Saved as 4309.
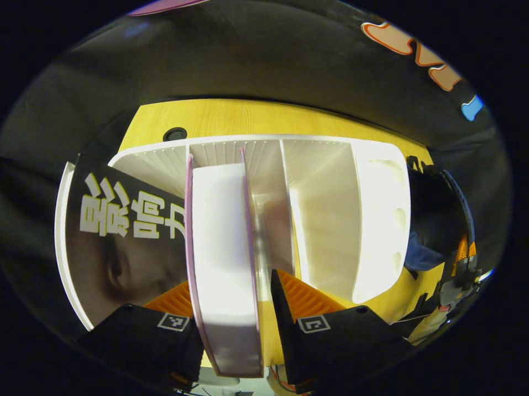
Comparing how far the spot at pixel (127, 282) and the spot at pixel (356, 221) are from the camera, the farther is the spot at pixel (356, 221).
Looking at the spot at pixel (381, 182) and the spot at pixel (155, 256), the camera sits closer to the spot at pixel (155, 256).
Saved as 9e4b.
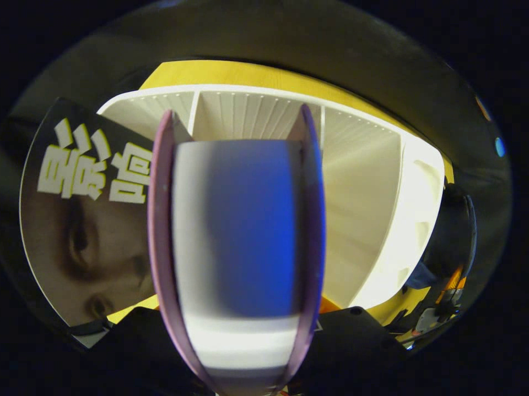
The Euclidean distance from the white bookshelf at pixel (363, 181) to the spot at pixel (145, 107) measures 9in.
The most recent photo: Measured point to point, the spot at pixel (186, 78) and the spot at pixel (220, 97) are 10in apart.
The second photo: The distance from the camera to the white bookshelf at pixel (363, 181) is 7in.
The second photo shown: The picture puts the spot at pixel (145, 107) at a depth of 3in.
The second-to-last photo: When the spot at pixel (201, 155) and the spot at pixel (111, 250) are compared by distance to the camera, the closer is the spot at pixel (111, 250).
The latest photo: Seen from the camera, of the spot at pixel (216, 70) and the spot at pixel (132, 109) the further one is the spot at pixel (216, 70).
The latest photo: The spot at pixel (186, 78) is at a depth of 9in.
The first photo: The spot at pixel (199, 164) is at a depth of 6in.
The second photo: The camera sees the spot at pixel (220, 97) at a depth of 4in.
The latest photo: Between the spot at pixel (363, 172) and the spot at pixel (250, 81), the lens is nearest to the spot at pixel (363, 172).
